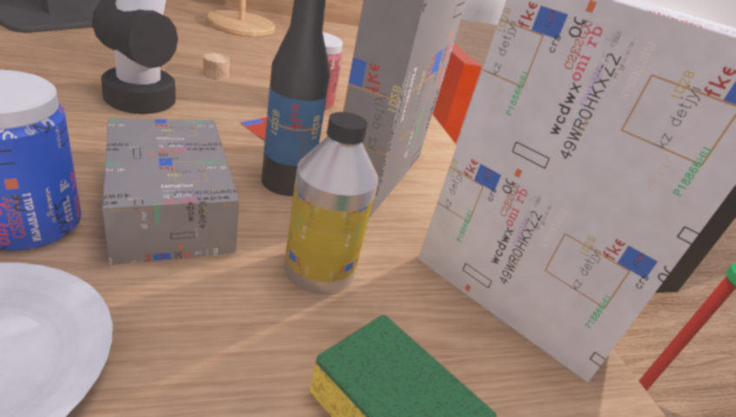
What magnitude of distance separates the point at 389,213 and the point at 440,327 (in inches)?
6.64

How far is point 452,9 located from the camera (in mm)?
515

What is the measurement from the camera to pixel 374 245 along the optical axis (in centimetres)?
49.2

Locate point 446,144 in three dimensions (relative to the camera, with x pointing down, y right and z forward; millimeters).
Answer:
(-99, 122, 738)

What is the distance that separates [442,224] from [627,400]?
212mm

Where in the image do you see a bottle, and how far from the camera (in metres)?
(331, 208), 0.368 metres

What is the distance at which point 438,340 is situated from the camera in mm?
403

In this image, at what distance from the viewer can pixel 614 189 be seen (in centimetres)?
33.6

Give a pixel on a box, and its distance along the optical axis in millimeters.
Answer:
[167, 191], 396 millimeters

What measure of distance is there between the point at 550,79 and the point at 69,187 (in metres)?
0.39

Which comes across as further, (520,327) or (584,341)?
(520,327)

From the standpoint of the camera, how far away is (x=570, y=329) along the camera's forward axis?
0.39 meters

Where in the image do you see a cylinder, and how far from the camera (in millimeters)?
(215, 66), 750 millimeters

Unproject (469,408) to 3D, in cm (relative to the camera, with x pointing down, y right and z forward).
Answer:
(13.0, 6.6, 30.8)

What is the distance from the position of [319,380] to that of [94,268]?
0.711 feet

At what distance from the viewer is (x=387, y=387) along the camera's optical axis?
1.011 ft

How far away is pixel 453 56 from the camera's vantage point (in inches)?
83.21

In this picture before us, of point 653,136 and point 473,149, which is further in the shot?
point 473,149

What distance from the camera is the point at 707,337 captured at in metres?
1.52

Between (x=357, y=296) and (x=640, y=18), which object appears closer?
(x=640, y=18)
